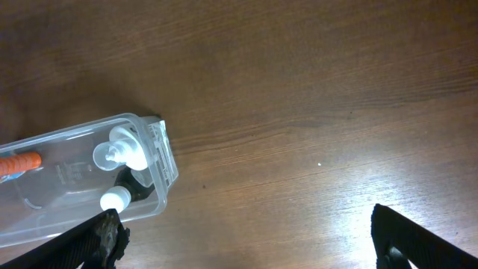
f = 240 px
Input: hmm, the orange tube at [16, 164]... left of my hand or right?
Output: left
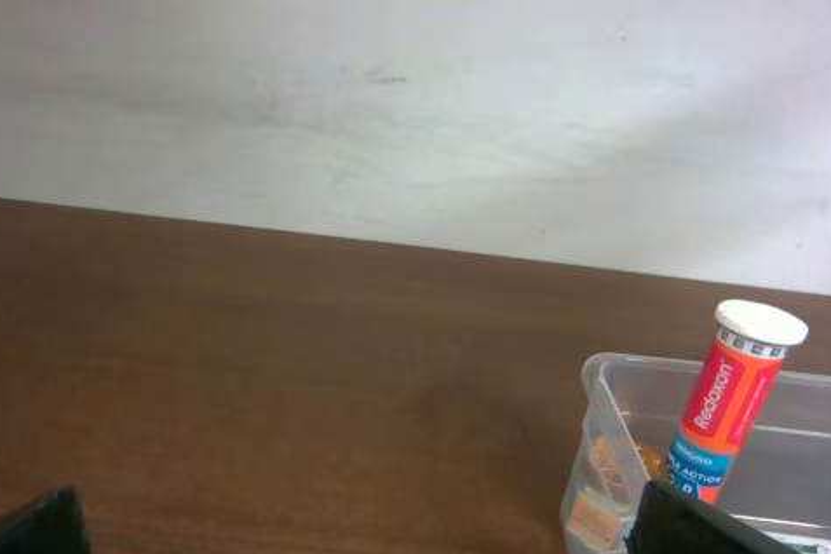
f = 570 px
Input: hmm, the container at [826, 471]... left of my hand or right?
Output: right
